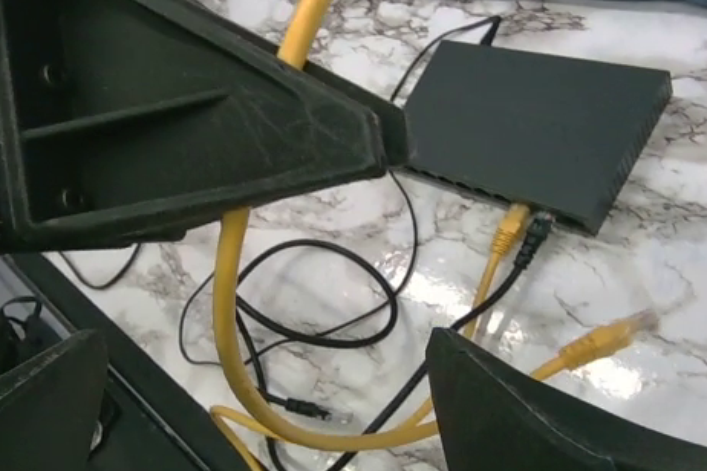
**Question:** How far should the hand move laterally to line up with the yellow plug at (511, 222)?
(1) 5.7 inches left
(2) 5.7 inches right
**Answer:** 2

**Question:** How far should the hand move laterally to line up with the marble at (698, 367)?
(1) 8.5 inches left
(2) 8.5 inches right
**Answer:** 2

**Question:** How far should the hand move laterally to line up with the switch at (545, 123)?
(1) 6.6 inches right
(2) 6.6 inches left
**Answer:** 1

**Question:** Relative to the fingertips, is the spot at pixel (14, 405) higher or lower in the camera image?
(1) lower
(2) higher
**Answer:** 1

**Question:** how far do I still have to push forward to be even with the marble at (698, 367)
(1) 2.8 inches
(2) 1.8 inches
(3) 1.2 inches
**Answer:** 1

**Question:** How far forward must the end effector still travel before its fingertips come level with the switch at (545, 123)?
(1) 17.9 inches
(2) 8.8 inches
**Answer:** 2

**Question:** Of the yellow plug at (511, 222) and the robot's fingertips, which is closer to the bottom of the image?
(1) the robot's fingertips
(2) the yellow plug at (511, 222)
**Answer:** 1

